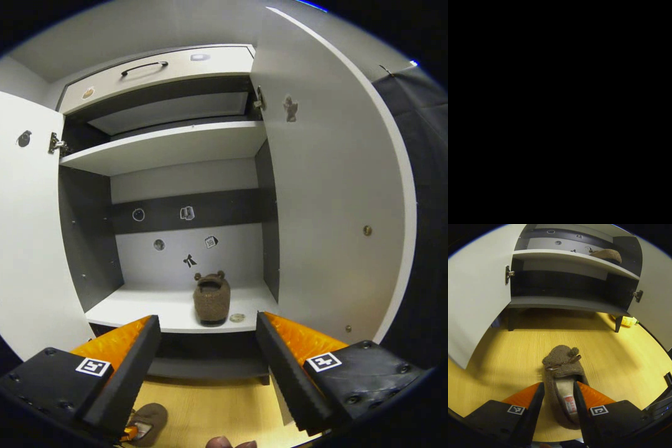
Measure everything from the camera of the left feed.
Question: Quick one: depth of the cabinet shelf at (152,310) in cm?
Answer: The cabinet shelf at (152,310) sits about 43.9 centimetres away.

Question: How far from the camera would you say the spot at (180,125) is in cm?
Answer: Its depth is about 57.3 centimetres.

Question: Which object lies further away from the lens, the spot at (150,322) or the spot at (100,140)?
Answer: I'd go with the spot at (100,140).

Question: how far away is the spot at (337,286) from the camera in this shot
In cm, please.
Answer: The camera is 16.1 centimetres from the spot at (337,286).

Question: What depth would a depth sensor at the camera report for the spot at (237,310) in cm?
Answer: I'd say 44.4 centimetres.

Question: How far is the spot at (260,353) from where the picture was taken in cm?
Answer: Looks like 45.1 centimetres.

Question: Estimate the true distance between the spot at (337,286) and the cabinet shelf at (152,310). In cm, please.
Answer: Looks like 44.2 centimetres.

